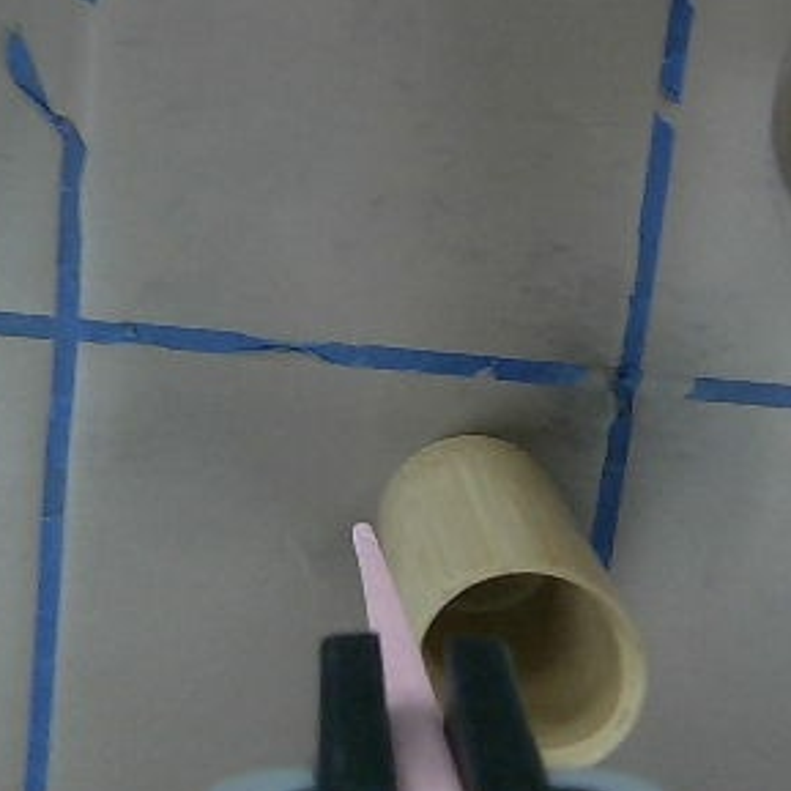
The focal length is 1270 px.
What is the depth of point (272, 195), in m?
0.515
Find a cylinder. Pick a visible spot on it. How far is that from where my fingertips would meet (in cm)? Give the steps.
Where the fingertips would meet: at (413, 727), depth ≈ 16.0 cm
Cylinder: at (491, 559), depth ≈ 42.0 cm
Ahead = object depth − fingertip depth = 42.0 − 16.0 = 26.0 cm
Right of the fingertips ≈ 4.3 cm
Down from the fingertips ≈ 4.2 cm
Distance = √(ahead² + right² + down²) = √(26.0² + 4.3² + 4.2²) = 26.7 cm
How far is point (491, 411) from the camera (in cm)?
53.6
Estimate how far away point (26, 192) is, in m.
0.512
